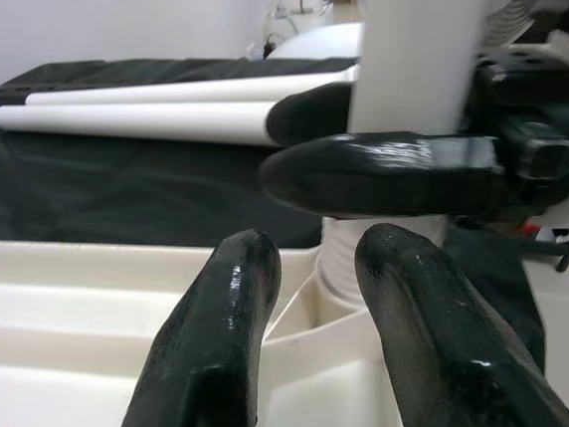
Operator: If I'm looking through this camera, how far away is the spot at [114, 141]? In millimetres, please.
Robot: Looks like 374 millimetres.
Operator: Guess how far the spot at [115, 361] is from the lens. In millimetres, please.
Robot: About 180 millimetres.
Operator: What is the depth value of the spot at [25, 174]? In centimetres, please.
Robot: I'd estimate 34.1 centimetres.
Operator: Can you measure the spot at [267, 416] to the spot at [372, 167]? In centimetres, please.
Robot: Best guess: 10.1 centimetres.
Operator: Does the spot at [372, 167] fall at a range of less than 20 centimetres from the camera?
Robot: Yes.
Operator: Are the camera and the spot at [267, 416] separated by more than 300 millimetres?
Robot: No.
